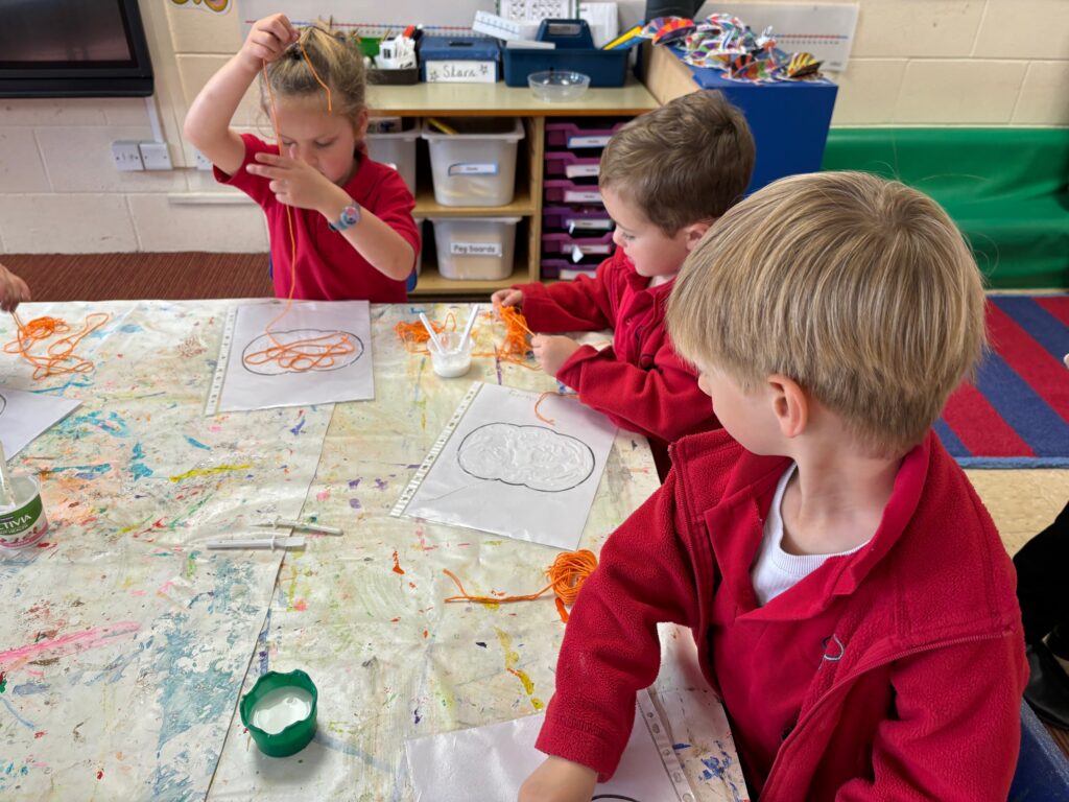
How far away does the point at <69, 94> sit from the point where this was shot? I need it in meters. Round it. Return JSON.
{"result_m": 3.09}

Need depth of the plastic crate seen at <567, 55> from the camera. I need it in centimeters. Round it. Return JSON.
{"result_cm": 300}

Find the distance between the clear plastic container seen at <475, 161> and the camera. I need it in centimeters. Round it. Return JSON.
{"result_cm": 298}

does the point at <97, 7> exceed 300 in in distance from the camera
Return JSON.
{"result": false}

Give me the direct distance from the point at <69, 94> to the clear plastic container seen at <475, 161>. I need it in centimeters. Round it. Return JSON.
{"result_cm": 127}

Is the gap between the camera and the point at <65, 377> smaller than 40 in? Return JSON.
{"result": false}

